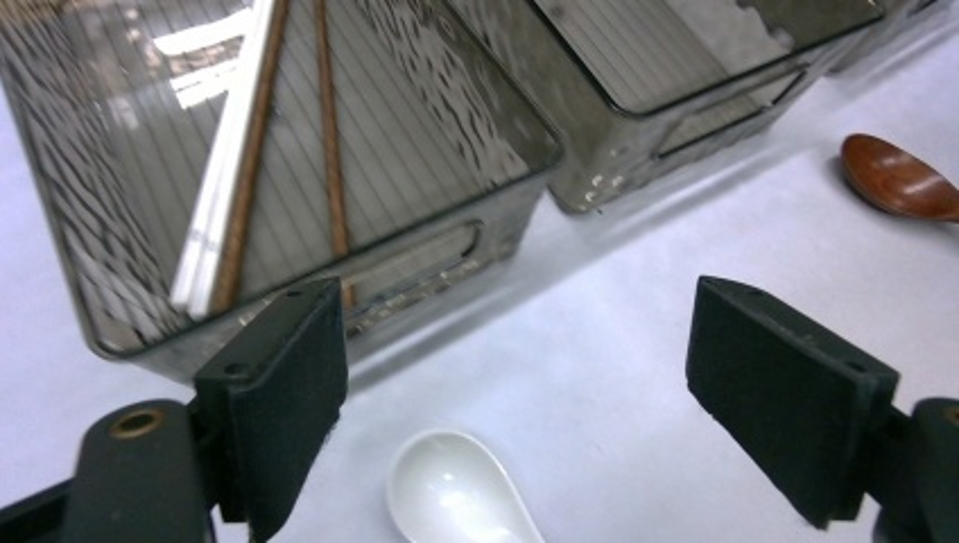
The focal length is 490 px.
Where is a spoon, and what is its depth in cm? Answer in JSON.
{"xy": [453, 501], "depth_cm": 18.2}
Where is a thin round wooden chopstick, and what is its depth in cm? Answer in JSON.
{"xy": [324, 62], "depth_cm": 26.7}
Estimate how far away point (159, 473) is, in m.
0.052
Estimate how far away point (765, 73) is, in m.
0.200
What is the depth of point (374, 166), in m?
0.247
